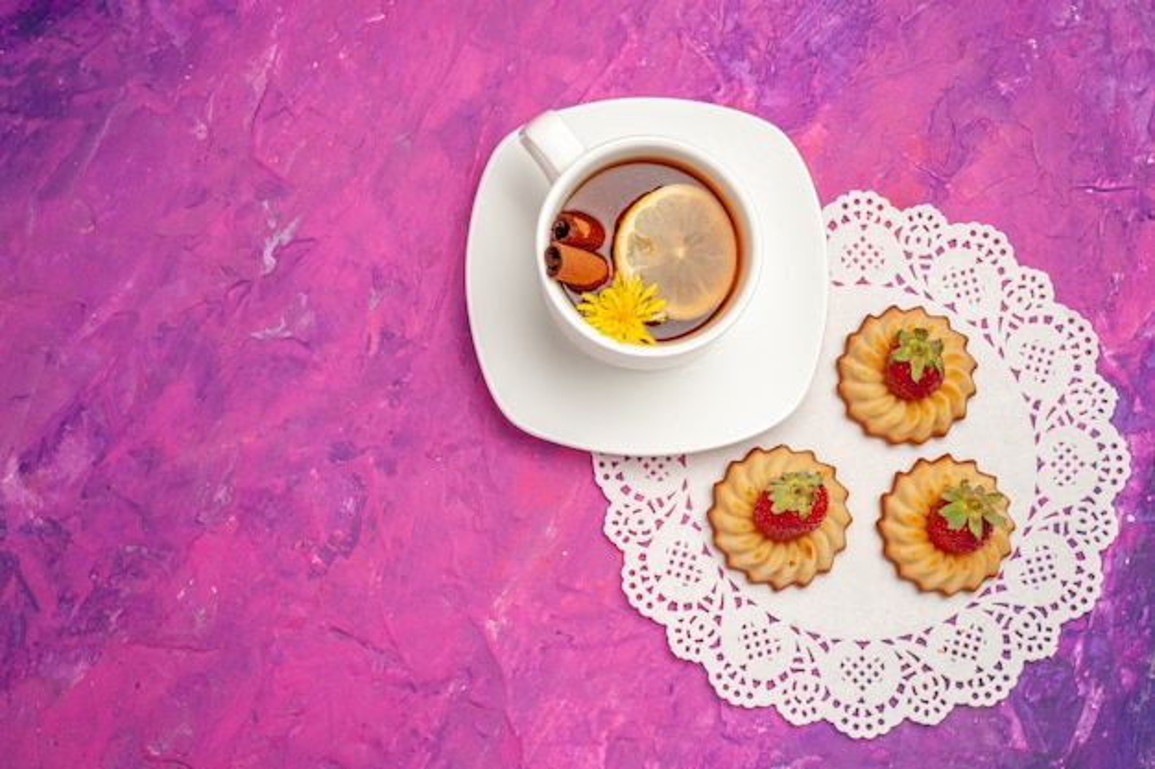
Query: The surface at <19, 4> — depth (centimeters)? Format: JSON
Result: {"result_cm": 77.4}
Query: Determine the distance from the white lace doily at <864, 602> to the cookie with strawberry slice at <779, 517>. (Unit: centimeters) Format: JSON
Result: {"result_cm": 5.6}
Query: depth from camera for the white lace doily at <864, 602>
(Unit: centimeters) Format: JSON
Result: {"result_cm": 75.5}
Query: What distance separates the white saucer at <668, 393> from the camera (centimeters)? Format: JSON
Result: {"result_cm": 72.9}
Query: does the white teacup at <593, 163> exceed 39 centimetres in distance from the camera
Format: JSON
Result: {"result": true}
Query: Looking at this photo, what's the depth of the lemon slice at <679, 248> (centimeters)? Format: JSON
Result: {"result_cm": 71.5}
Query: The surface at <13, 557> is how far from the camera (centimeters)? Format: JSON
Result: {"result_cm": 75.5}
